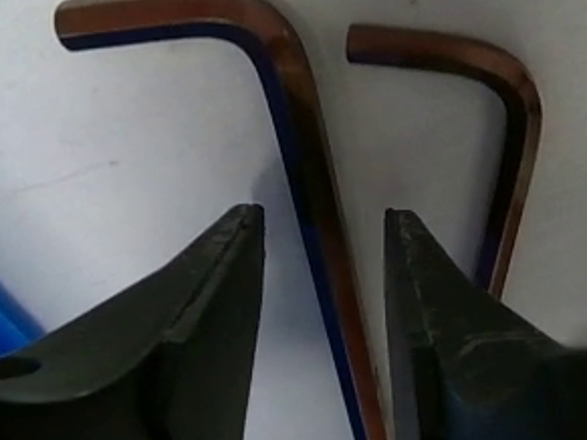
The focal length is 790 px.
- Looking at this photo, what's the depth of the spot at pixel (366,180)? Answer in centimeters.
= 14.9
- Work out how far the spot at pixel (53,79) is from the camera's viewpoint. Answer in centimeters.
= 14.6
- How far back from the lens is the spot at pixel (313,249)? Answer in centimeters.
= 15.6
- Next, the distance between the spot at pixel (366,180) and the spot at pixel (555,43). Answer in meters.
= 0.043
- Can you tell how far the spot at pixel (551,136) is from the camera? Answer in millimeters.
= 137
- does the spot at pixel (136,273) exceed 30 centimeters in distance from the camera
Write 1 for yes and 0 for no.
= 0
